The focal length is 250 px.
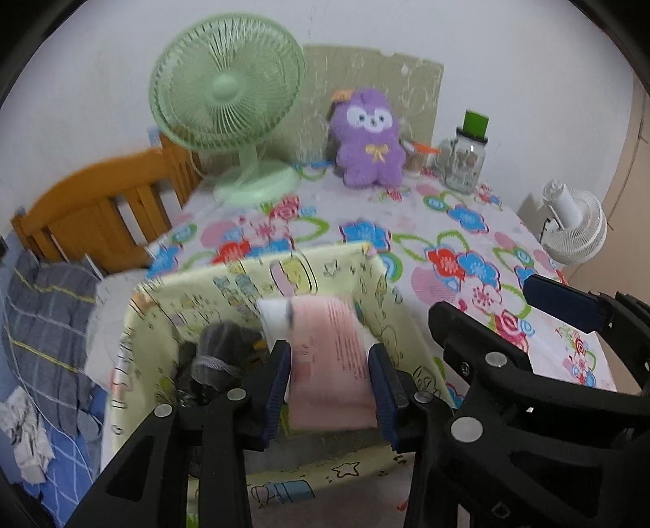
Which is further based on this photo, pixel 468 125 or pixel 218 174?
pixel 218 174

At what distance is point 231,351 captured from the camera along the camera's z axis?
15.8cm

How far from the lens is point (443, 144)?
44.6 centimetres

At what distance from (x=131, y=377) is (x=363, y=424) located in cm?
14.8

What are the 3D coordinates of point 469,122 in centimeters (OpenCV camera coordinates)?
(28.6, -32.6, 36.5)

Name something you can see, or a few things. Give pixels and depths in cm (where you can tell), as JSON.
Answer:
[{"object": "yellow cartoon-print fabric box", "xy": [308, 260], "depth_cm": 18.8}, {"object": "pink folded cloth", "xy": [329, 345]}]

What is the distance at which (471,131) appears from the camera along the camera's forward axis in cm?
37.4

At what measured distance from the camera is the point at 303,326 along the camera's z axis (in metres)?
0.139

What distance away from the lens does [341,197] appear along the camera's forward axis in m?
0.430

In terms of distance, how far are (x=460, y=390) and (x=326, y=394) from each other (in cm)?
17.2

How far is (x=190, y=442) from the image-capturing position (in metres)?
0.062

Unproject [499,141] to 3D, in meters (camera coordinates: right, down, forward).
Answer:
(0.492, -0.406, 0.499)

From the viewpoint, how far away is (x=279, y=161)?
1.601 feet

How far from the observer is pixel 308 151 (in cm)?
52.4

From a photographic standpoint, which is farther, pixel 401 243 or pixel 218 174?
pixel 218 174

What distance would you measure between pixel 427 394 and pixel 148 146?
68.2 centimetres

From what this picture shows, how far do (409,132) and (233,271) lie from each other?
550mm

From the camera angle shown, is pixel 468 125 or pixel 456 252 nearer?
pixel 456 252
